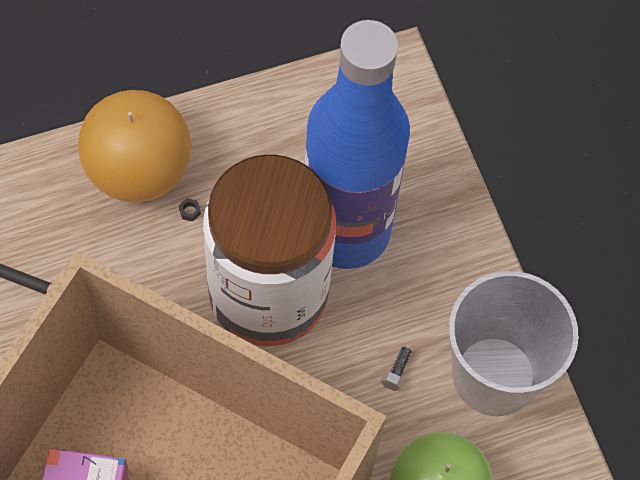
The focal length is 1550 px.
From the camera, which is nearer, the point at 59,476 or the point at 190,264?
the point at 59,476

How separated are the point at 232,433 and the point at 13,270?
17.7 centimetres

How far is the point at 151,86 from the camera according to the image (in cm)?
200.3

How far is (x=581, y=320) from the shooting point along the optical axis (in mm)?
1893

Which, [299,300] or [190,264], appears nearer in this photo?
[299,300]

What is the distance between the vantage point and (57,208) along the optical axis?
1025 mm

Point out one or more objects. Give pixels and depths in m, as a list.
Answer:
- bottle (361,143): 0.872 m
- jar (269,249): 0.878 m

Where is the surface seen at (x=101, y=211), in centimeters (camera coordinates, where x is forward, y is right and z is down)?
(102.6, -14.4, -1.9)

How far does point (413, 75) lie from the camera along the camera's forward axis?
107.7cm

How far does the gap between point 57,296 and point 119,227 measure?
0.16 m

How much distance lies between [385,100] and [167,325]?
17.9 centimetres

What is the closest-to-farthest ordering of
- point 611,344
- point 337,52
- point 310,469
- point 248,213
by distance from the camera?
point 248,213
point 310,469
point 337,52
point 611,344

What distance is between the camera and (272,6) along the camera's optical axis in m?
2.06

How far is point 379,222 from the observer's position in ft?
3.16

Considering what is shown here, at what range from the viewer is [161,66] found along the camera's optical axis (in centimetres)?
201.6

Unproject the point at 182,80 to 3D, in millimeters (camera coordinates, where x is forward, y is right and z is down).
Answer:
(2009, -178, -206)

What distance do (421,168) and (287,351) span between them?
0.523 ft

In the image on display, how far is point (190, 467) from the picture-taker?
37.56 inches
